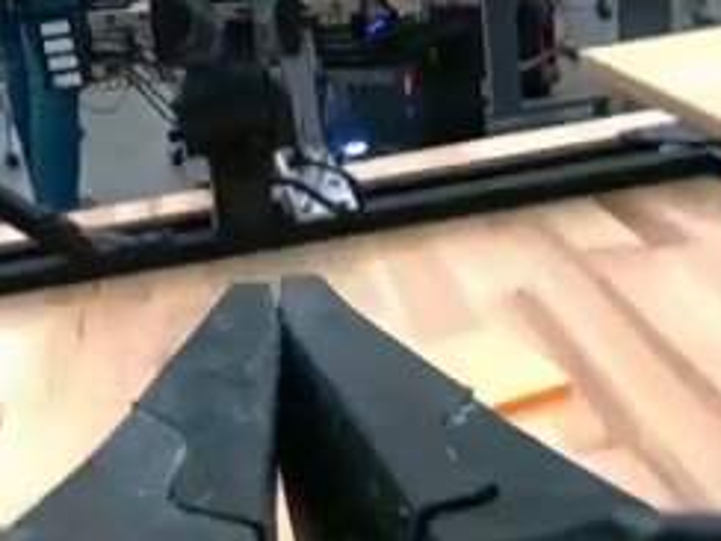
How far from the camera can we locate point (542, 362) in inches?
22.06

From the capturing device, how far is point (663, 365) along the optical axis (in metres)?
0.552

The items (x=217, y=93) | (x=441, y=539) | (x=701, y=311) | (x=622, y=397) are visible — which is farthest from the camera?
(x=217, y=93)

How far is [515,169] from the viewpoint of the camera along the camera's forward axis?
806 mm

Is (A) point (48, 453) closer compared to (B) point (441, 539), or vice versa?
(B) point (441, 539)

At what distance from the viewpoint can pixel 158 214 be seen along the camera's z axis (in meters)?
0.813

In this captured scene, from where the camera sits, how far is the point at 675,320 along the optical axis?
592 millimetres

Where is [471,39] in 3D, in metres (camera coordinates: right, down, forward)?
(0.307, -0.665, 2.788)

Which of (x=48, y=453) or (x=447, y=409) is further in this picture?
(x=48, y=453)

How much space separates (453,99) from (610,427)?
233.8 centimetres

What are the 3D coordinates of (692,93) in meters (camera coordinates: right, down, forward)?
(0.315, -0.175, 0.983)

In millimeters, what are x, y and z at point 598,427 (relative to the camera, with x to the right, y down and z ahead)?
(113, 75, 507)

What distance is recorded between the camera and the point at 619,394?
53.0 centimetres

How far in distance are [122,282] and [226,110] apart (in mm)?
158

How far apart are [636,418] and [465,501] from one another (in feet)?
1.532

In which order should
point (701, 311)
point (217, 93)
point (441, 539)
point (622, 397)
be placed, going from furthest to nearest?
point (217, 93), point (701, 311), point (622, 397), point (441, 539)

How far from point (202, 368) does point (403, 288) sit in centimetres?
59.3

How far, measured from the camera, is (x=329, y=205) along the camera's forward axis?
0.764 meters

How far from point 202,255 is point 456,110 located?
2.116 m

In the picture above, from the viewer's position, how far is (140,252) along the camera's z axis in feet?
2.456

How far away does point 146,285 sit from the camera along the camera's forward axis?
0.731 m

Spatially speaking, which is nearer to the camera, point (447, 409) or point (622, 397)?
point (447, 409)

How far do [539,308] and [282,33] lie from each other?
9.13 inches
